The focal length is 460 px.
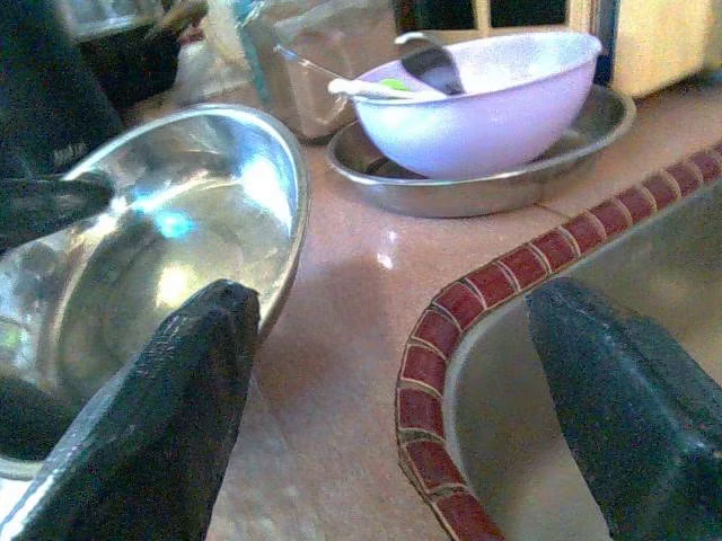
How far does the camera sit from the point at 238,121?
0.190 m

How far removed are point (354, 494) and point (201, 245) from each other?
0.406 feet

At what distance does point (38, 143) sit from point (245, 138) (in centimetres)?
24.7

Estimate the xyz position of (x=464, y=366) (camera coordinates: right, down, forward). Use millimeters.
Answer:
(41, 40, 177)

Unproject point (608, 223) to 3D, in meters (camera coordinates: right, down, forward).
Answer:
(0.121, -0.020, 0.219)

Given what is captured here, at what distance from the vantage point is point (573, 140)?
0.262m

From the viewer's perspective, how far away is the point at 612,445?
7.1 centimetres

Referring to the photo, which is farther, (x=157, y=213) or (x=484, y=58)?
(x=484, y=58)

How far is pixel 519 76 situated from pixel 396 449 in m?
0.249

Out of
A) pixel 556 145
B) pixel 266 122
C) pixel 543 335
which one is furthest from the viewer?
pixel 556 145

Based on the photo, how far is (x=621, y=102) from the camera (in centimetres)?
24.7

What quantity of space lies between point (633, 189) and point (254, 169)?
0.627 ft

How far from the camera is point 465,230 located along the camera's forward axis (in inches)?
9.18

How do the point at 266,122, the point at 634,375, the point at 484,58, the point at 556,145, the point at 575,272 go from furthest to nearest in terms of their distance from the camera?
1. the point at 484,58
2. the point at 556,145
3. the point at 575,272
4. the point at 266,122
5. the point at 634,375

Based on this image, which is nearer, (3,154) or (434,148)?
(434,148)

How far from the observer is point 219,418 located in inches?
2.95

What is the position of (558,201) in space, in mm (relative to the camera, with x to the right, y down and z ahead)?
(103, -33, 234)

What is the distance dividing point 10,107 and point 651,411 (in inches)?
16.50

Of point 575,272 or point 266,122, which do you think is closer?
point 266,122

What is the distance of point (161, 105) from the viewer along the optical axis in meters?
0.532

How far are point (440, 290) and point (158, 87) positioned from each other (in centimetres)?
48.5

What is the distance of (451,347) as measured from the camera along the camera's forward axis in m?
0.177

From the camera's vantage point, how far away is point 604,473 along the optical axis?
0.074 meters
